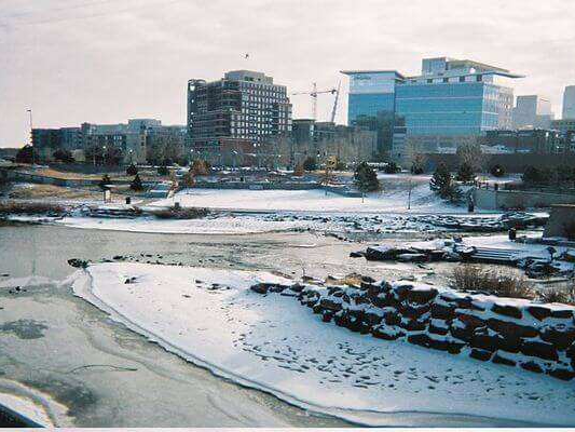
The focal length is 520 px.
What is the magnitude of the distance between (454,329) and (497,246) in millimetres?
18354

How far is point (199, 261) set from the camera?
25.6m

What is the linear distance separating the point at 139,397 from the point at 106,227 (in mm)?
31571

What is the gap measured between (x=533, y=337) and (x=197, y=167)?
65.4 metres

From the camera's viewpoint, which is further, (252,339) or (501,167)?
(501,167)

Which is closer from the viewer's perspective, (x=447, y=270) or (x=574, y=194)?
(x=447, y=270)

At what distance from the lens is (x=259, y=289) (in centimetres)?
1674

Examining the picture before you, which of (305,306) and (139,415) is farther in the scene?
(305,306)

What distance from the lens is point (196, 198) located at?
55.7 m

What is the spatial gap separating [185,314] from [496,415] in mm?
8807

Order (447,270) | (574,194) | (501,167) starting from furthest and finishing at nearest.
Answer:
(501,167), (574,194), (447,270)

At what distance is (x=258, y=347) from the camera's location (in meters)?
12.0

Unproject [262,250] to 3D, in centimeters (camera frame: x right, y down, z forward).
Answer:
(-140, 191, 2950)

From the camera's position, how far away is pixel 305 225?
131 ft

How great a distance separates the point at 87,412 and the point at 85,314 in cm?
678

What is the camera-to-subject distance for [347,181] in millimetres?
67914

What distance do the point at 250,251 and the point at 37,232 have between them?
1634 centimetres

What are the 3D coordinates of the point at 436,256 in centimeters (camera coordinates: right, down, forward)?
(775, 211, 2727)

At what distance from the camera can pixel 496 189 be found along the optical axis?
156ft

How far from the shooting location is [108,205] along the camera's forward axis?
46830mm

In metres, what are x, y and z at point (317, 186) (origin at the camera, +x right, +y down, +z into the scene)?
(3.56, -3.50, 61.80)

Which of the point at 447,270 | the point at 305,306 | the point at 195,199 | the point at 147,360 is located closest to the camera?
the point at 147,360

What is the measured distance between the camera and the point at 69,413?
8.86 metres
